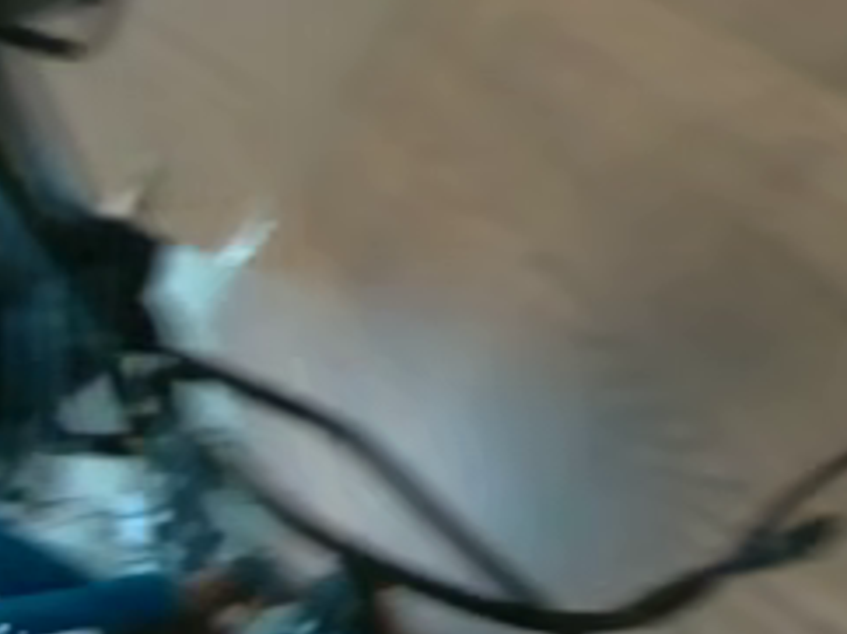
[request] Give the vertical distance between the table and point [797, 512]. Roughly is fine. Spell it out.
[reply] zero millimetres
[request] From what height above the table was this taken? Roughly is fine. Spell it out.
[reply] three hundred seventy-two millimetres
